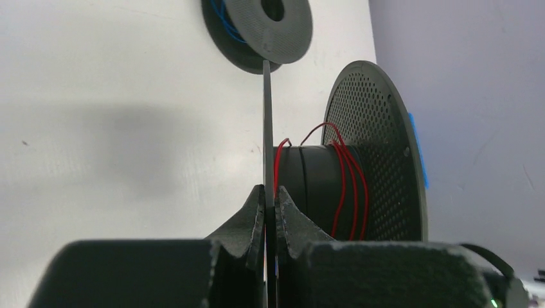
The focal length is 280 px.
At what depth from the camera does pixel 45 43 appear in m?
0.311

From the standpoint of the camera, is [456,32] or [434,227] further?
[434,227]

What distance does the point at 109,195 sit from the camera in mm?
349

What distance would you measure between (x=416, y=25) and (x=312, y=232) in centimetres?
91.0

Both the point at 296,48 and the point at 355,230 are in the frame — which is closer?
the point at 355,230

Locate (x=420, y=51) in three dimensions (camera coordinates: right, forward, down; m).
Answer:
(0.432, 0.781, -0.314)

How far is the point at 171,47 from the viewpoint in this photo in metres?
0.411

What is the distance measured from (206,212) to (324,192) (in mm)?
306

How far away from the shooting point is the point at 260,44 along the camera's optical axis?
1.435 feet

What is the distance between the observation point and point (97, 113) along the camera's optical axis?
0.342 metres

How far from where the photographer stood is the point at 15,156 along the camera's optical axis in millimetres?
288

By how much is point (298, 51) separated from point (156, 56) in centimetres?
24.1

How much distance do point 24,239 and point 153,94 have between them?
0.227m

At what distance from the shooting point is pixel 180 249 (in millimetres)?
31

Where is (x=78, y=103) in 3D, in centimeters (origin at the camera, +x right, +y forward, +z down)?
(-23.4, 32.8, -6.7)

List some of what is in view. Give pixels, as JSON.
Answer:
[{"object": "thin flange", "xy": [267, 121]}, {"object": "thin red cable", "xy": [343, 183]}]

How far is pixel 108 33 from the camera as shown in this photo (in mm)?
354

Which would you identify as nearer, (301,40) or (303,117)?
(301,40)
